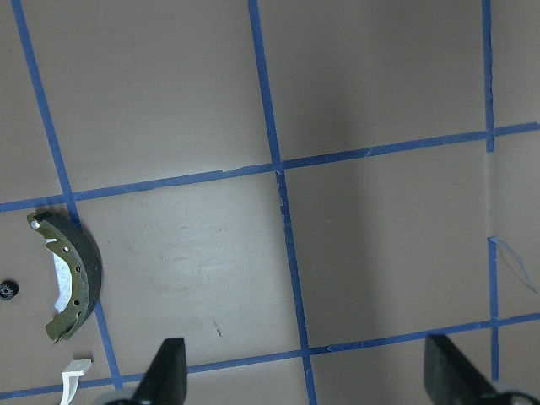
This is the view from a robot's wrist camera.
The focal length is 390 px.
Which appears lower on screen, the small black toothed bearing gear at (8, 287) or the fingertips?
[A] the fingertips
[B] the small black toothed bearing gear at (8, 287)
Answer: A
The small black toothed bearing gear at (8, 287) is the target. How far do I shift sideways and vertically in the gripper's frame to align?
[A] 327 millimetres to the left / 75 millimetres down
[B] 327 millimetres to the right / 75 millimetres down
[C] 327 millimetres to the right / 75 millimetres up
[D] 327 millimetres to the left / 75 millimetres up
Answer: A
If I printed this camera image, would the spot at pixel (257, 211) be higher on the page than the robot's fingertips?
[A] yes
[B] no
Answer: A
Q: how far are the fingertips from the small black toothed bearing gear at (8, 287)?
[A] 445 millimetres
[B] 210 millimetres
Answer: A
